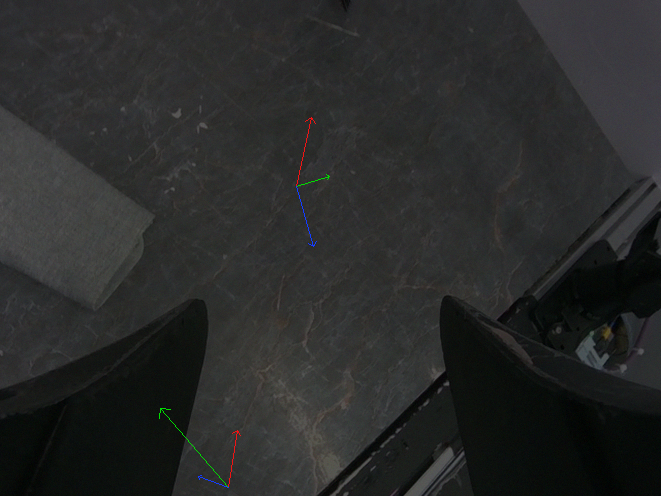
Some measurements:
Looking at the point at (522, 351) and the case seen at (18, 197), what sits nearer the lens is the point at (522, 351).
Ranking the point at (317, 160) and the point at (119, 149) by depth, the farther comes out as the point at (317, 160).
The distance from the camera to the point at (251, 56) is 46.5 centimetres.
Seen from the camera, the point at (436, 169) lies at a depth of 53.2 centimetres.
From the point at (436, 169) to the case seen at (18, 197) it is 41.5 centimetres.
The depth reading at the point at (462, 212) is 53.0 centimetres.
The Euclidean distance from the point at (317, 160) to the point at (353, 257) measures 10.8 centimetres.
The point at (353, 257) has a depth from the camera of 44.9 centimetres.
